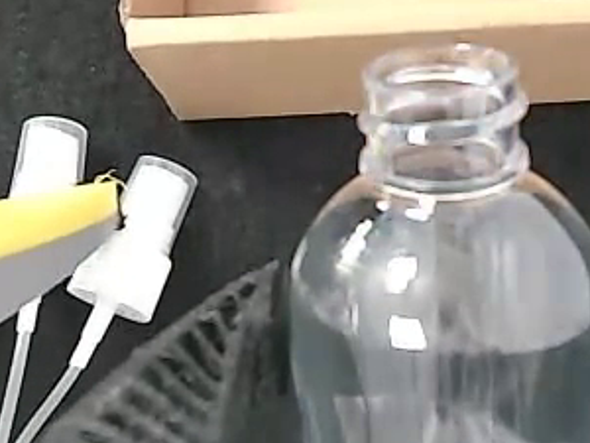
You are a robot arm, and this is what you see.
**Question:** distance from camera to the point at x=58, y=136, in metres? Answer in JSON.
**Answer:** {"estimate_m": 0.260}

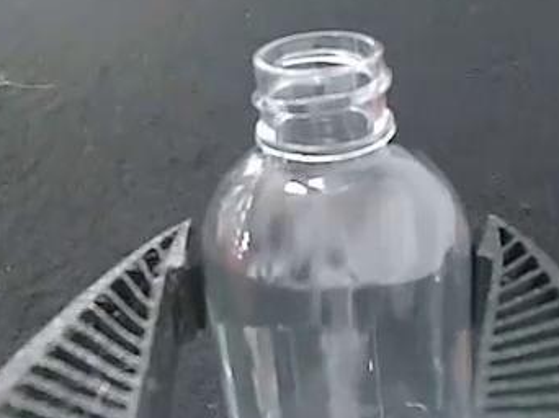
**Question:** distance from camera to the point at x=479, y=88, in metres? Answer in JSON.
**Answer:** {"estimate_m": 0.384}

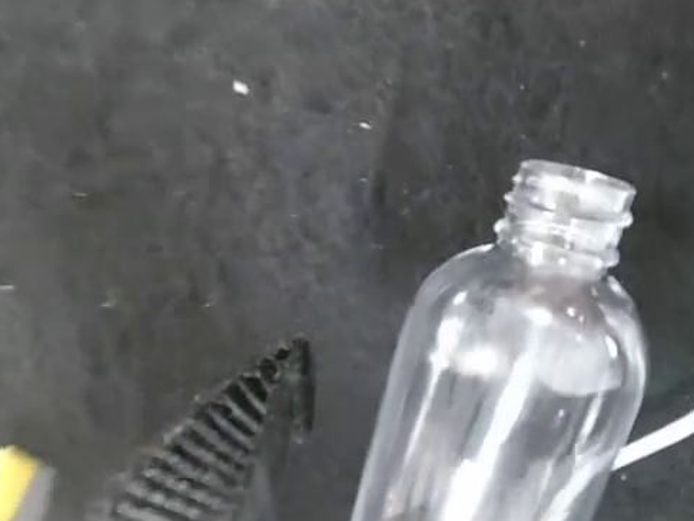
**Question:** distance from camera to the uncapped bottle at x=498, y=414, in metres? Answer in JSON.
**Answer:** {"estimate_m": 0.110}

